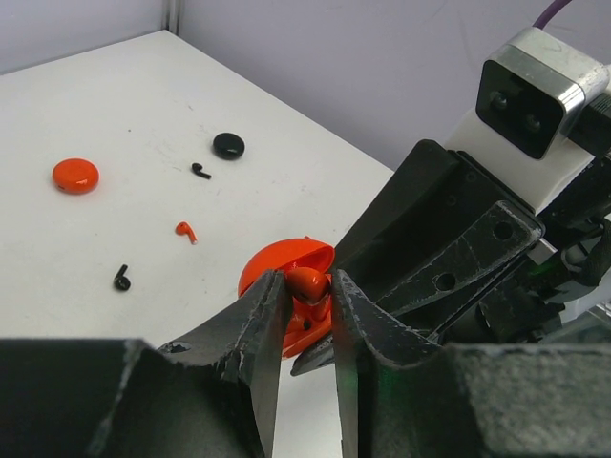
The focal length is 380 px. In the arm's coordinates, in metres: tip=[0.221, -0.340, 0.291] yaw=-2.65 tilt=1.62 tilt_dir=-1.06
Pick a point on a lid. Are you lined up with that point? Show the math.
Lid: at (284, 255)
Spot straight below the gripper: (212, 442)
Error right in the picture ≈ -0.009 m, ignoring height (the point only appears right of the landing spot because of the viewpoint)
Error up in the picture ≈ 0.011 m
Picture right, in the arm's axes = (cos(yaw), sin(yaw)) = (cos(-2.65), sin(-2.65)) = (-0.882, -0.472)
Picture up, in the arm's axes = (-sin(yaw), cos(yaw)) = (0.472, -0.882)
Move = error right · picture right + error up · picture up = -0.009 · (-0.882, -0.472) + 0.011 · (0.472, -0.882) = (0.013, -0.005) m
Goal = tip + move = (0.221, -0.340) + (0.013, -0.005) = (0.234, -0.345) m
Distance to move = √(0.013² + (-0.005)²) = 0.014 m
Lined up (within 0.02 m)? 0.014 < 0.02, so yes
